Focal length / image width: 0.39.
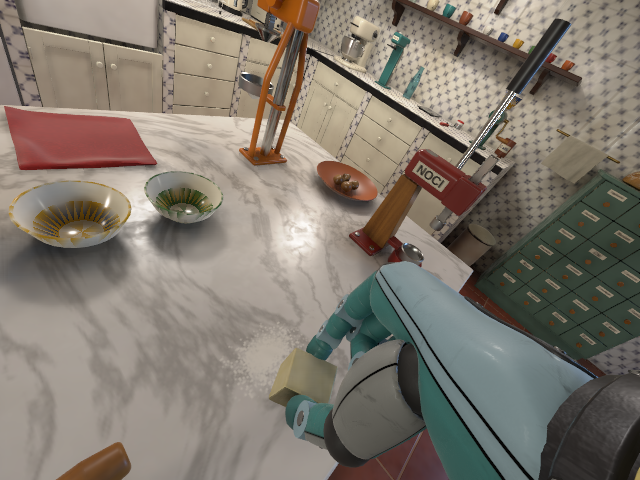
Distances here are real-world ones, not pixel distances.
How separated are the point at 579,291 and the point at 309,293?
2.26m

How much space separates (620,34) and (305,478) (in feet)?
8.90

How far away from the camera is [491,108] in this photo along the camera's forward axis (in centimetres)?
212.8

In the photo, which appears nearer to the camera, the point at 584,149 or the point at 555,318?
the point at 584,149

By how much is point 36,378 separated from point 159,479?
0.523 feet

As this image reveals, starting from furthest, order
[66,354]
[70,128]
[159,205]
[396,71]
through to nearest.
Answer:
1. [396,71]
2. [70,128]
3. [159,205]
4. [66,354]

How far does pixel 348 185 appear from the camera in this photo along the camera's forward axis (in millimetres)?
772

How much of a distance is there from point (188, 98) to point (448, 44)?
208.9 cm

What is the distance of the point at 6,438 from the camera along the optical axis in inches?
9.27

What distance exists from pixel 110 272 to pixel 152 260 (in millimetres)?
53

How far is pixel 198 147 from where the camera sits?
67.9 centimetres

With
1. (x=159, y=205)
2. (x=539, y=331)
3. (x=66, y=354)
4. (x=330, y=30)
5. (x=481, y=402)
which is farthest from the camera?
(x=330, y=30)

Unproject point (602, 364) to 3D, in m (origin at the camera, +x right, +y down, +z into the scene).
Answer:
(2.218, 0.977, 2.116)

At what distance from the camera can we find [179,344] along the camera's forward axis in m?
0.34

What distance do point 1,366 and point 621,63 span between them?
9.316ft

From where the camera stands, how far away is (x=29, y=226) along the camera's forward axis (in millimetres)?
344

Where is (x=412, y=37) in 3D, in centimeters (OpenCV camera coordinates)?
(80.6, -176.5, 235.0)

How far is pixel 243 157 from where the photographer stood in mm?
727

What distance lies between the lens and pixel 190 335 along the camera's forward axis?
1.159 ft

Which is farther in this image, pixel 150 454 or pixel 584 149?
pixel 584 149

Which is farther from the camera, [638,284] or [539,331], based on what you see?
[539,331]

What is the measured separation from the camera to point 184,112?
198.3 centimetres

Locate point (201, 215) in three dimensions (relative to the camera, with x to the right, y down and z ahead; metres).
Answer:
(-0.198, -0.041, 0.451)
